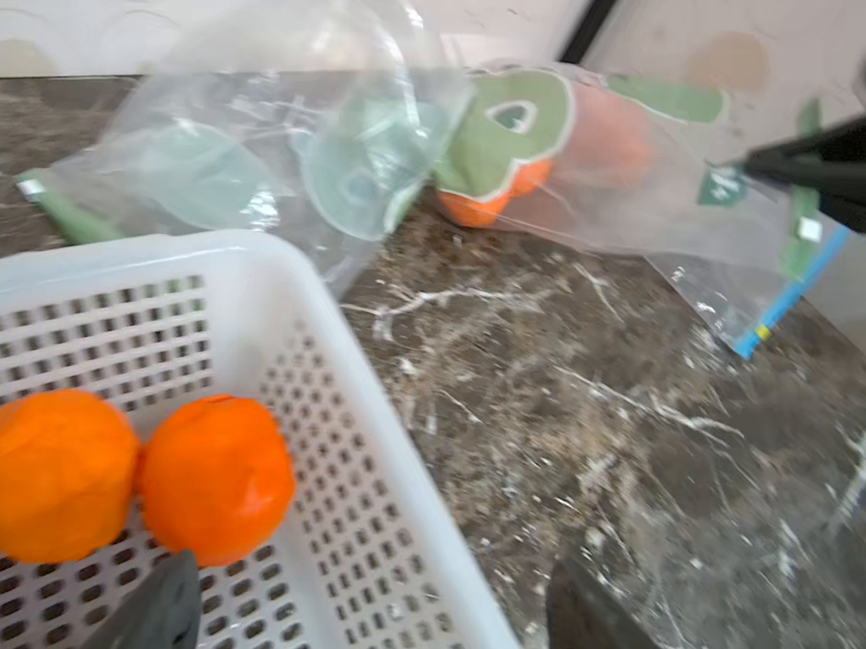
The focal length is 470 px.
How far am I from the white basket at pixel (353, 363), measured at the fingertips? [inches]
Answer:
~4.9 inches
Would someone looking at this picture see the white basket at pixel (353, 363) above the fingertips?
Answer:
yes
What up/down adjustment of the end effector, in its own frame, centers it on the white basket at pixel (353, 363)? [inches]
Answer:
1.1 inches down
